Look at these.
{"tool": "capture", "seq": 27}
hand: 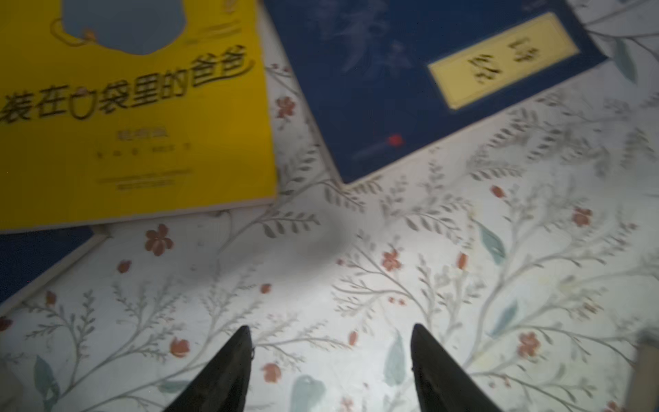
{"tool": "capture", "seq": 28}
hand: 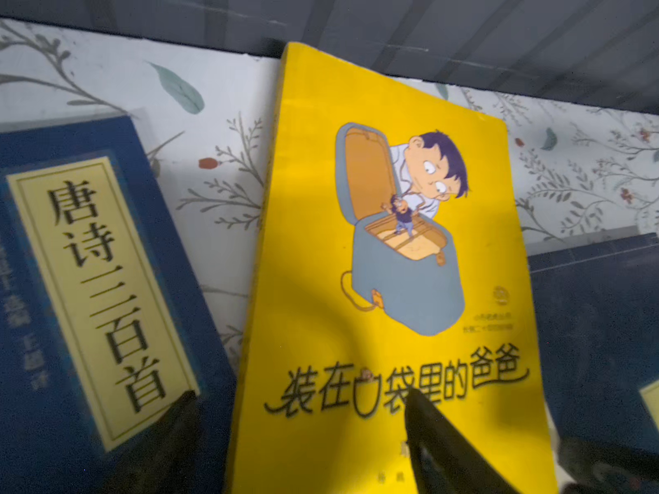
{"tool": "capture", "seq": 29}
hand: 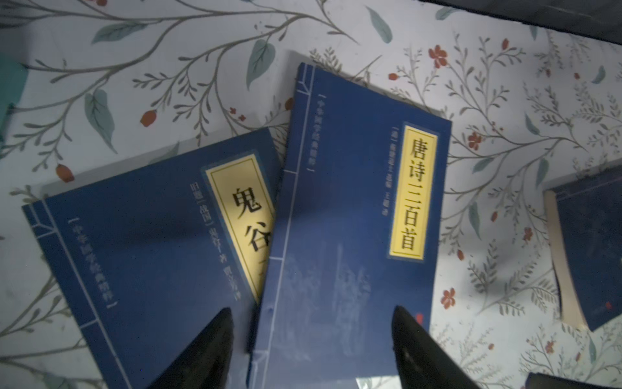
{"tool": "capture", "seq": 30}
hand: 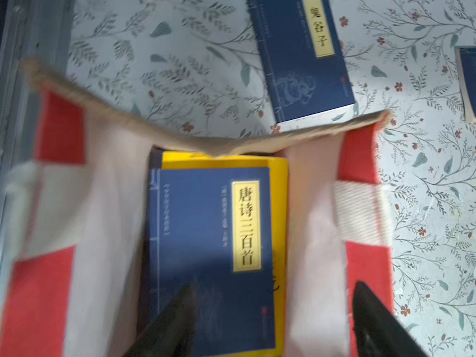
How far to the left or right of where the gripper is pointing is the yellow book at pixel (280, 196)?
10 millimeters right.

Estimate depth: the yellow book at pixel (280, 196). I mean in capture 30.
276 millimeters.

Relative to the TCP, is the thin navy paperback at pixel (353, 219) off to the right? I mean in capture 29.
Yep.

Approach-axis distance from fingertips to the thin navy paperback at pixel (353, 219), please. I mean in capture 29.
63 millimeters.

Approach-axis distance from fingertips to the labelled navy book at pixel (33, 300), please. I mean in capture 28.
6 millimeters.

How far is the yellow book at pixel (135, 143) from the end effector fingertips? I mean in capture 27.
133 millimeters.

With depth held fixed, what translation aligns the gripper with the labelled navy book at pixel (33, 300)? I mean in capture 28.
81 millimeters left / 37 millimeters up.

